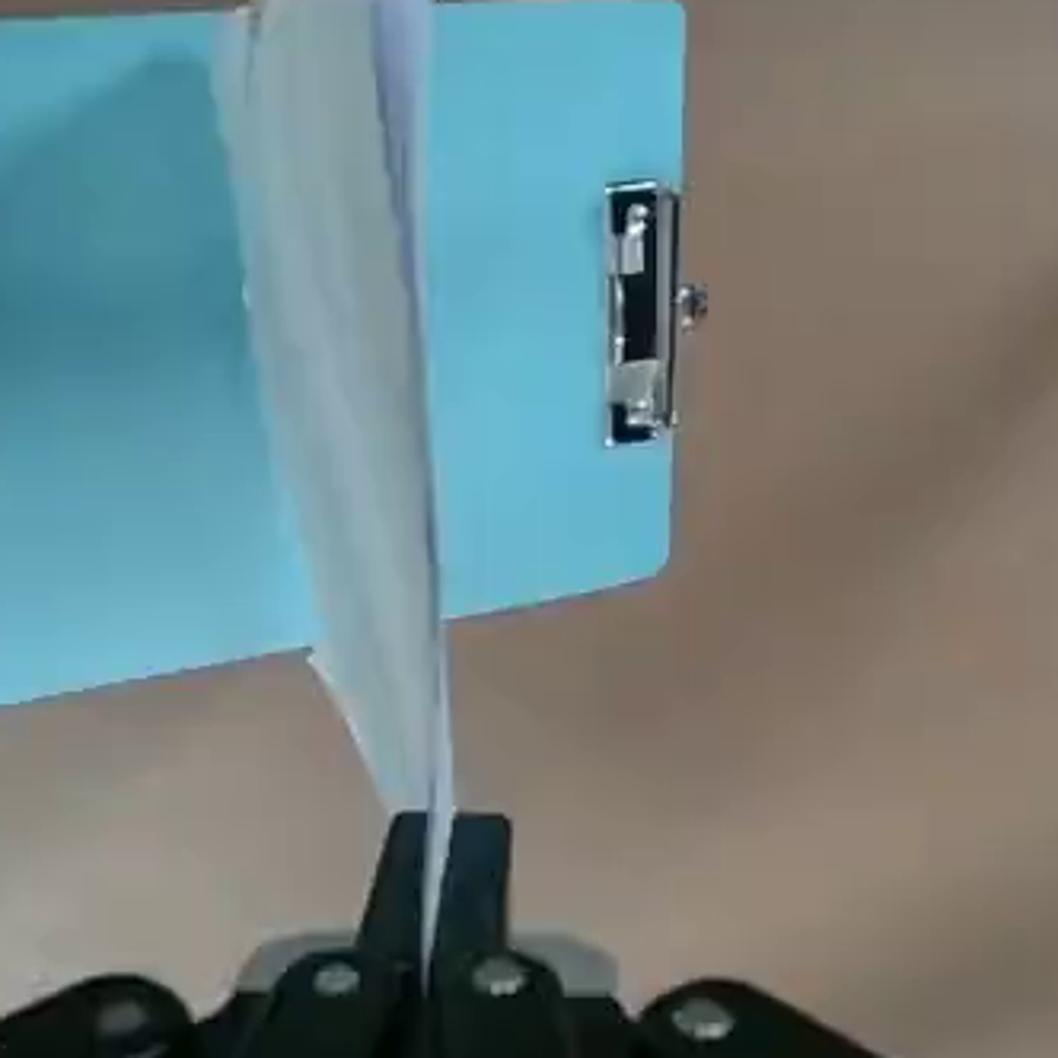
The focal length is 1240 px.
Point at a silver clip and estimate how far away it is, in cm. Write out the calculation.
Position in the image: (654, 304)
Edge pixels: (656, 183), (656, 438)
Size in pixels = 438 - 183 = 255 px
Physical size ≈ 9.7 cm
Depth = focal length * physical size / size in pixels = 1240 * 9.7 / 255 = 47.2 cm
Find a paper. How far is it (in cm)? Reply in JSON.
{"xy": [320, 65], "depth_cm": 17.3}
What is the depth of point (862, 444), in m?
0.520
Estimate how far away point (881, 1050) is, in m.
0.682
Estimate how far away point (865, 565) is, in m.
0.546
